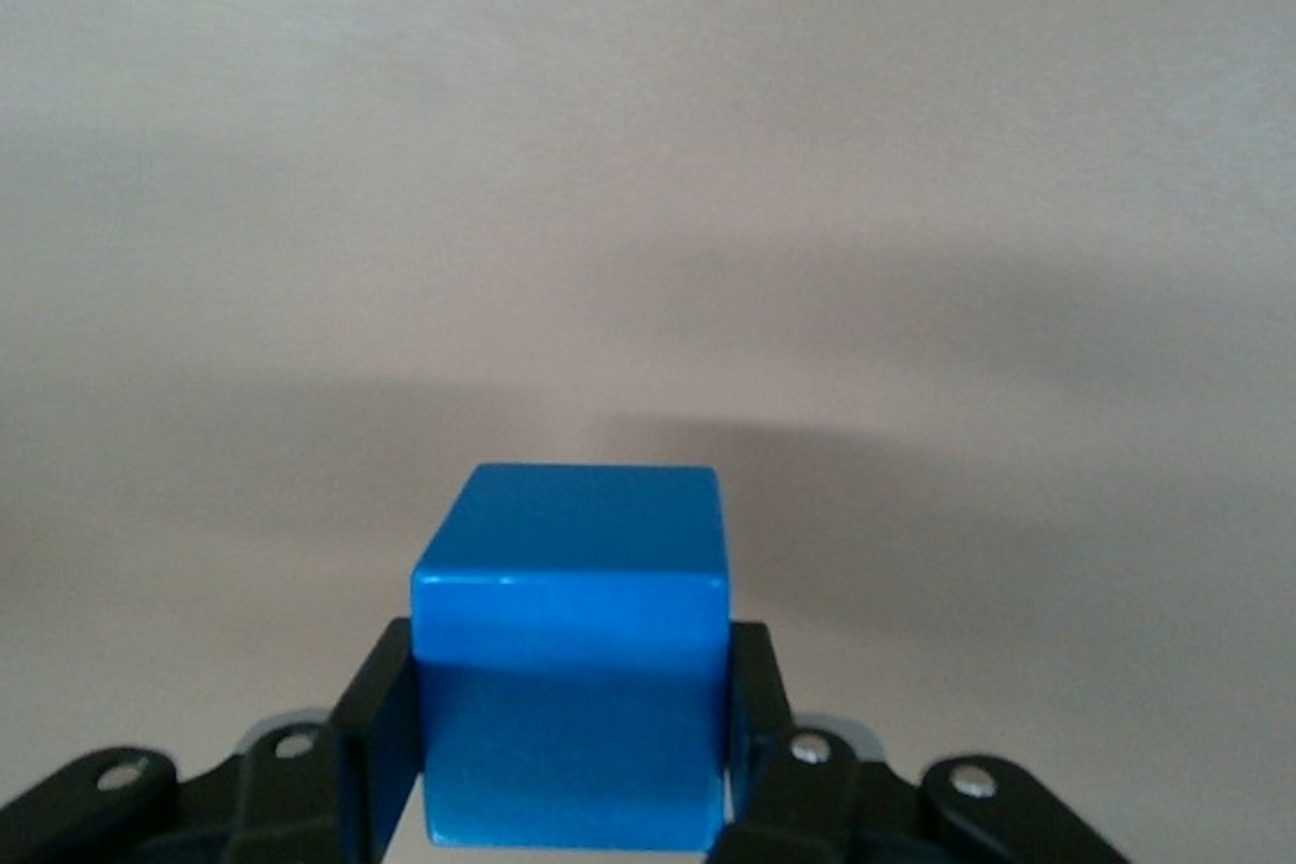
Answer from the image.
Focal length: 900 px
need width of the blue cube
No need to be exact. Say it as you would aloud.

five centimetres

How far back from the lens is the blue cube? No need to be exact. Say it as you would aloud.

thirteen centimetres

